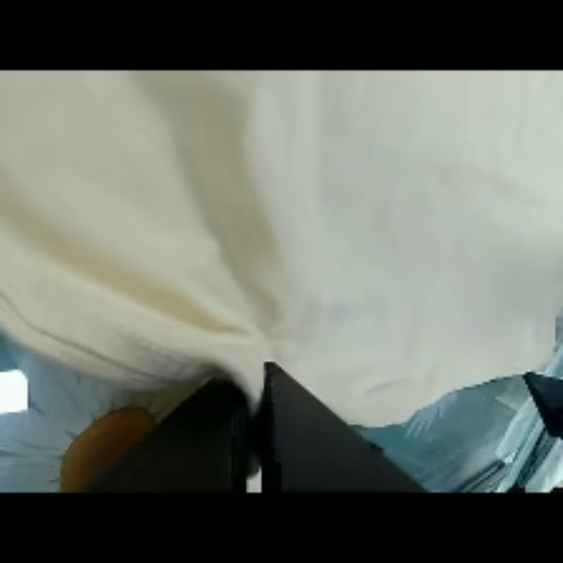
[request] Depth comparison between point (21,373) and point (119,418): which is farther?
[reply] Point (119,418), I'd say.
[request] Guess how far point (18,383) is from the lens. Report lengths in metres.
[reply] It's about 0.165 m away.
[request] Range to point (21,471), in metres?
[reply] It's about 0.179 m away.
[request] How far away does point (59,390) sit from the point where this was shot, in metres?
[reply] That's 0.176 m.
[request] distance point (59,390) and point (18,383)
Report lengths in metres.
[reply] 0.014 m
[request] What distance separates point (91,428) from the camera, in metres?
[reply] 0.191 m, roughly.
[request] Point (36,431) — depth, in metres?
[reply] I'd say 0.177 m.
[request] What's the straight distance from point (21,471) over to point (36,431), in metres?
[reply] approx 0.014 m
